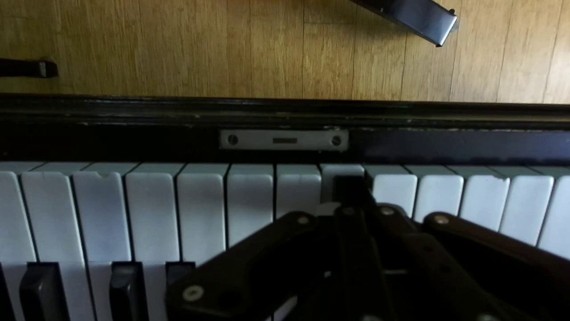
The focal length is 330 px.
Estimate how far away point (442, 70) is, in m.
0.878
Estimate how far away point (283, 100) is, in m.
0.216
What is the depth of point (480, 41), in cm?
86.2
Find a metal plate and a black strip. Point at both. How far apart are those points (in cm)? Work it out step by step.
Metal plate: at (285, 134), depth: about 17.2 cm
Black strip: at (445, 145), depth: about 17.8 cm
Offset across the image: about 8.7 cm
Depth offset = 17.8 - 17.2 = 0.6 cm
Straight-line distance = sqrt(offset across the image^2 + depth offset^2) = sqrt(8.7^2 + 0.6^2) = 8.7 cm
